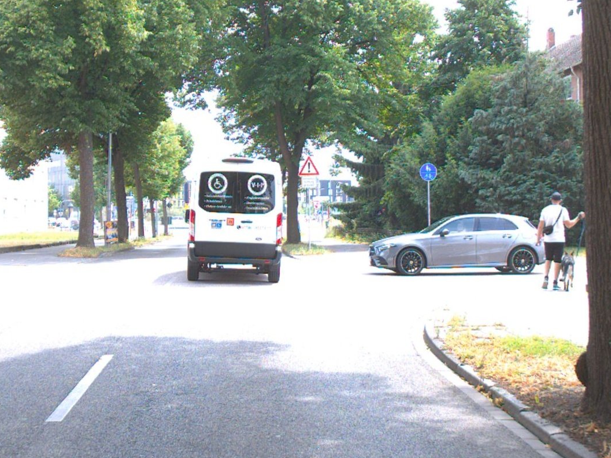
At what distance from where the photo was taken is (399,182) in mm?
38930

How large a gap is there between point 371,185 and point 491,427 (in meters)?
61.6

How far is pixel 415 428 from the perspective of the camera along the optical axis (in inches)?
267

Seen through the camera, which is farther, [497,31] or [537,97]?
[497,31]

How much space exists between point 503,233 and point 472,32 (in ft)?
79.3

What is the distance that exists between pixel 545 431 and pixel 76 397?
11.8 ft

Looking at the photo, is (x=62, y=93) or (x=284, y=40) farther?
(x=284, y=40)

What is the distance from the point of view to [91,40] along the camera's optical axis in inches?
1165

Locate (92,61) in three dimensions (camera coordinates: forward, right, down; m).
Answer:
(35.89, -8.31, -6.23)

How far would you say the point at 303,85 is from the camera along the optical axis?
40520mm

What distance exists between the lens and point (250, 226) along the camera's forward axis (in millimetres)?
18743

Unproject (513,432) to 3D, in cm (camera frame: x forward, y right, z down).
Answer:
(663, 144, 135)

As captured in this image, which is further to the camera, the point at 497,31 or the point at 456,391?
the point at 497,31

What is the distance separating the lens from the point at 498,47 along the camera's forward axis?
149 feet

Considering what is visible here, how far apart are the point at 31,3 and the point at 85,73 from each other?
16.9 ft

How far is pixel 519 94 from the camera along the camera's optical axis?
34.6m

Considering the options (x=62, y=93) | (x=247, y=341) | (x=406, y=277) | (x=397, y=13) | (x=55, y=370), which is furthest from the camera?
(x=397, y=13)

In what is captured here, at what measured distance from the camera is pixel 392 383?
8428mm

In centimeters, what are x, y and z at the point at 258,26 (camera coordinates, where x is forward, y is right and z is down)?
(4759, -243, -991)

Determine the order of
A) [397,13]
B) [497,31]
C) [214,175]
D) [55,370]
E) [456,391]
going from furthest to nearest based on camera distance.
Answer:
[497,31]
[397,13]
[214,175]
[55,370]
[456,391]

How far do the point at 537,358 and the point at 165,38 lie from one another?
86.5 ft

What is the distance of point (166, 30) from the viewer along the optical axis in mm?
33700

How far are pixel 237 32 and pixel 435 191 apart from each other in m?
15.5
